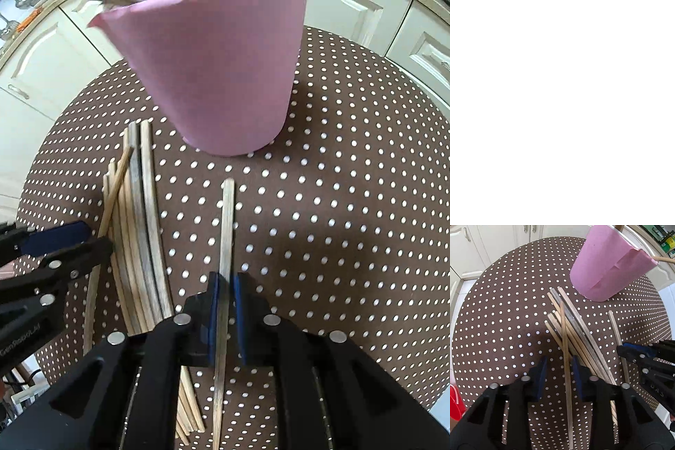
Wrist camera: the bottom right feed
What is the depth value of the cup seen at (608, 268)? Around 82 mm
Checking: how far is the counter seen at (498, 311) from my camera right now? Around 116 mm
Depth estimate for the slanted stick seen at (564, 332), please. Around 128 mm
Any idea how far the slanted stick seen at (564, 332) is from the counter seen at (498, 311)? Around 89 mm
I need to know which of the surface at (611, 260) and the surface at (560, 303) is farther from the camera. The surface at (560, 303)
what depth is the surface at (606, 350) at Around 144 mm
